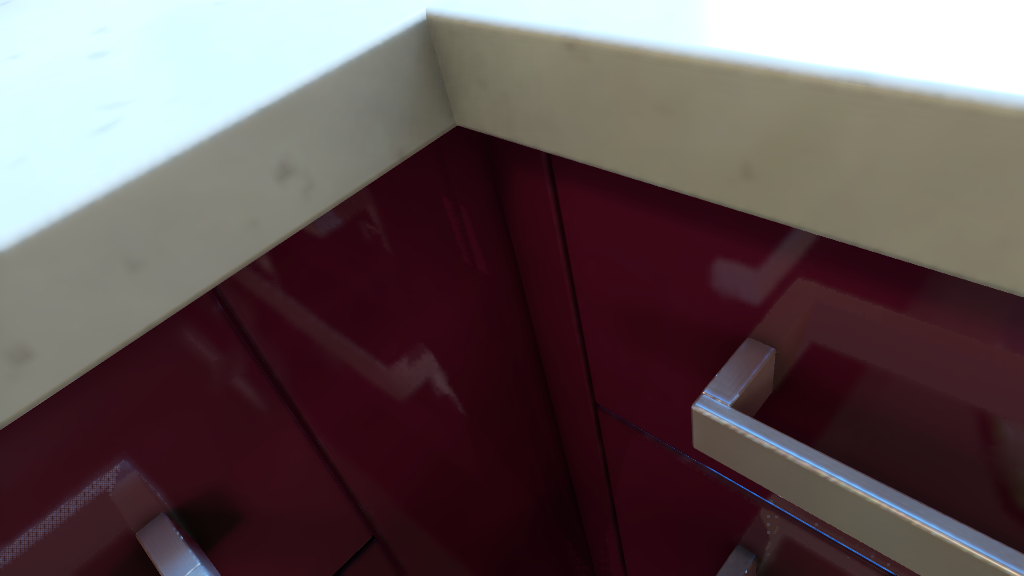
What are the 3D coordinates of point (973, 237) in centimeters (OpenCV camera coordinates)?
(8.0, -0.9, 11.6)

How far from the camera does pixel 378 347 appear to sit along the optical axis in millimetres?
253

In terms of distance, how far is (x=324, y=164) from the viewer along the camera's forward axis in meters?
0.177

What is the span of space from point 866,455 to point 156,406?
0.712 ft

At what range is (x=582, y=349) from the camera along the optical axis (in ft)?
0.989

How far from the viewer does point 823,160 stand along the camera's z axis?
0.127 m

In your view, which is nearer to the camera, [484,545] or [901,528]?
[901,528]

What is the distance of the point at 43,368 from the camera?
14.5 cm

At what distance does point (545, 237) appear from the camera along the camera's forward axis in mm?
265

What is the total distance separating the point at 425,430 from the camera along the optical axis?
29.0cm

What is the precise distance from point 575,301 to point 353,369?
0.313 ft

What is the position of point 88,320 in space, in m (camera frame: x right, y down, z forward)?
(-0.094, 0.007, 0.149)

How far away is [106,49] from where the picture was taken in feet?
0.708

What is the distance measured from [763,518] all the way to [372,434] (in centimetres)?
16.4

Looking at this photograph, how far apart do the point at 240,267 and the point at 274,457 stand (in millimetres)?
92

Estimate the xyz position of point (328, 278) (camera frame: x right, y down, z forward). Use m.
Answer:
(-0.062, -0.003, 0.225)

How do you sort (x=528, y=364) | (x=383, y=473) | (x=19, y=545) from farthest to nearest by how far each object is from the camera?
1. (x=528, y=364)
2. (x=383, y=473)
3. (x=19, y=545)

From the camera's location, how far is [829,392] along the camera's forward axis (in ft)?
0.674

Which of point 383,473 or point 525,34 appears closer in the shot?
point 525,34

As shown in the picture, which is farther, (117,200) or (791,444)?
(791,444)

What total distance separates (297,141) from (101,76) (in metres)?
0.075

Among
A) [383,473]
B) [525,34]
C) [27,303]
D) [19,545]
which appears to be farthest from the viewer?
[383,473]

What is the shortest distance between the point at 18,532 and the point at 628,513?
28.3 cm
